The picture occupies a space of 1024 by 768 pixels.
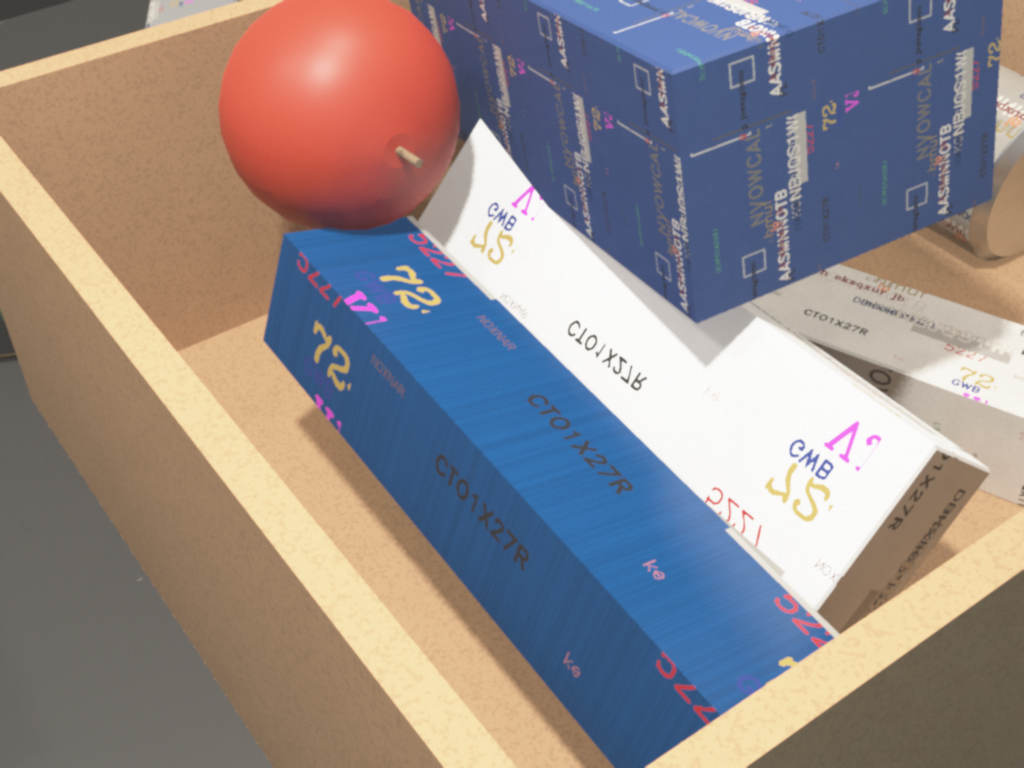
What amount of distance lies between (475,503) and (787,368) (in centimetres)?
8.5

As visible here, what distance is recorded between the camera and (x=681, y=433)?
1.104ft

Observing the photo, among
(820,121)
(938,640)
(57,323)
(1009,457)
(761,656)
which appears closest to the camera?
(938,640)

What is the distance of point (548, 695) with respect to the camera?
35.3cm

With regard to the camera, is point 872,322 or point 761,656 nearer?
point 761,656

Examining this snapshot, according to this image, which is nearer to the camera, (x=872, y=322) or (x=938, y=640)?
(x=938, y=640)

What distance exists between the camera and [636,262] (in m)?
0.337

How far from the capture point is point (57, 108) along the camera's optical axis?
387 millimetres

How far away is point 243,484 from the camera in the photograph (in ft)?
0.827

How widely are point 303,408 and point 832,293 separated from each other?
0.184 m

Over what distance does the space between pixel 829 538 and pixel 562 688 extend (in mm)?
73

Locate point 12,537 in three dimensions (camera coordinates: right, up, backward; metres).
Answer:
(-0.157, -0.048, -0.402)

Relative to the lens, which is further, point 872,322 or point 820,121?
point 872,322

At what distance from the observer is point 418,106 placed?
0.356m

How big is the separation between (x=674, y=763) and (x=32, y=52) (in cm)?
56.4

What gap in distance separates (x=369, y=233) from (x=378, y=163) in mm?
28

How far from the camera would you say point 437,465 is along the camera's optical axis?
32.7 cm

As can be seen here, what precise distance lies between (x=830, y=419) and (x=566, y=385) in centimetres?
7.1

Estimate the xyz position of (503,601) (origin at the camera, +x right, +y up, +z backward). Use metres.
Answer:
(-0.002, -0.054, -0.316)

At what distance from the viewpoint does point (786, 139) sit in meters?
0.303

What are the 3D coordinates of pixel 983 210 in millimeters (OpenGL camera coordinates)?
(172, 63, -467)

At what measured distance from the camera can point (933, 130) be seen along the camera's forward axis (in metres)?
0.322

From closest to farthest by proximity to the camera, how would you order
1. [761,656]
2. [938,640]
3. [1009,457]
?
[938,640] < [761,656] < [1009,457]
